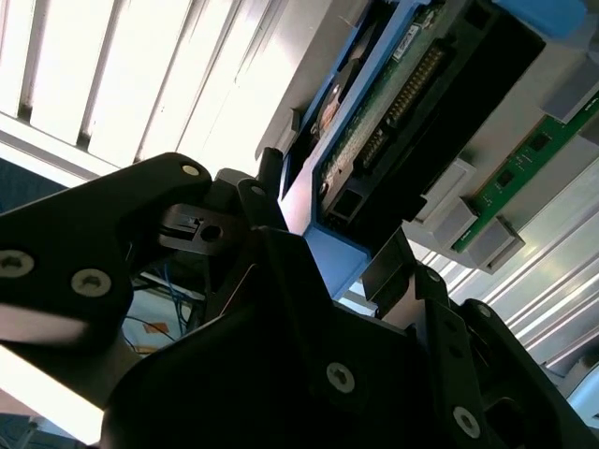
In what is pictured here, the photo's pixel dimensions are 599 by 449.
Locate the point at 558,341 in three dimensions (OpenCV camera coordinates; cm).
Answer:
(25.8, 11.9, 36.4)

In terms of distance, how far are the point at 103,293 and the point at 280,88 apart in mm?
201

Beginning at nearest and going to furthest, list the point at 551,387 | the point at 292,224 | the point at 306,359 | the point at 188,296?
the point at 306,359, the point at 551,387, the point at 292,224, the point at 188,296

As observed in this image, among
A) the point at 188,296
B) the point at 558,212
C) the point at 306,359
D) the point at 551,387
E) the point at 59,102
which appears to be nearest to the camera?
the point at 306,359

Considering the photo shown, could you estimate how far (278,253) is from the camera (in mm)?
86

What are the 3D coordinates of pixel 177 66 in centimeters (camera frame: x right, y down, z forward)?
(-7.7, -9.9, 23.3)

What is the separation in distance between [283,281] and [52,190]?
142.1 cm

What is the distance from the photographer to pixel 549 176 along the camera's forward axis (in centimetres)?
26.3

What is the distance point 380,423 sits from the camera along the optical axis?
66 mm

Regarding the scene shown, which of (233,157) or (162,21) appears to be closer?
(162,21)

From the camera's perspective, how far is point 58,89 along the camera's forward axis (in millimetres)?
241

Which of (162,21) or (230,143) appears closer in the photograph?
(162,21)

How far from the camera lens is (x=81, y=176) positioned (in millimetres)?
275

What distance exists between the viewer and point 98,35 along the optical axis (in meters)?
0.22

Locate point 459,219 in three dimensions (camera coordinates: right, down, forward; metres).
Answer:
(0.115, -0.002, 0.264)

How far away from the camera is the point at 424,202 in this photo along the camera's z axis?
0.346 ft

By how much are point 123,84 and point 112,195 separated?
0.19 m

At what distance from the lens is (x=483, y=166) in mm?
257

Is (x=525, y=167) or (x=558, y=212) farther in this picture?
(x=558, y=212)

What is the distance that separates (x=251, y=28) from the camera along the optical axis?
0.722ft

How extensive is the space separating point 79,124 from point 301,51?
0.526 feet

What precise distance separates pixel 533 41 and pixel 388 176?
0.04 metres
